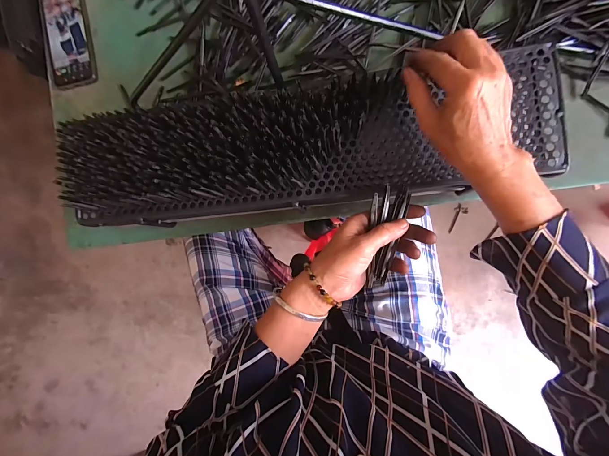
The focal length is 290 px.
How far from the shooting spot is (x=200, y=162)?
12.88 inches

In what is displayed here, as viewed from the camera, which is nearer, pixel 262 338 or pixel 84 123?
pixel 262 338

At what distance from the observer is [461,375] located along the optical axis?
3.377ft

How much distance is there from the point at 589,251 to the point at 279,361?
0.993 feet

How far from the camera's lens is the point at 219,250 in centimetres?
54.7

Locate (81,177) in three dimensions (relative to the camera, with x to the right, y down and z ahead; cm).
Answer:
(-27.8, -6.3, 35.6)

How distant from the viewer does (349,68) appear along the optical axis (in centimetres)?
42.3

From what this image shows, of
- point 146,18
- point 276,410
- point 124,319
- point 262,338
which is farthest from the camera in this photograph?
point 124,319

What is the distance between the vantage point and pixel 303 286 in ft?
0.963

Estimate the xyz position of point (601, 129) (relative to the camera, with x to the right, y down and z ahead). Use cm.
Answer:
(39.9, -13.3, 38.4)

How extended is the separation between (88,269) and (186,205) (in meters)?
1.167

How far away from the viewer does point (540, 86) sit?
318mm

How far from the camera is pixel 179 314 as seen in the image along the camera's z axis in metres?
1.158

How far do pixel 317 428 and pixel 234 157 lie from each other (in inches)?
11.07

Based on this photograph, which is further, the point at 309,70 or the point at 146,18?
the point at 146,18

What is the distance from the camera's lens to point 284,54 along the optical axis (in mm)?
436

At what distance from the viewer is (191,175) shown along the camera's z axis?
331mm

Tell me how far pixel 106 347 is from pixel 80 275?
1.085 ft

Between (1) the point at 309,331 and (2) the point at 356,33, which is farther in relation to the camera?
(2) the point at 356,33

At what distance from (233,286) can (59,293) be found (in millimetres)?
1180

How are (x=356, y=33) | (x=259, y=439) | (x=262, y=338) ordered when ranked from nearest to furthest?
1. (x=259, y=439)
2. (x=262, y=338)
3. (x=356, y=33)

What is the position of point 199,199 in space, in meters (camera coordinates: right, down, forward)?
(-0.138, -0.037, 0.375)

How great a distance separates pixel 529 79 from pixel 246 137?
325 millimetres
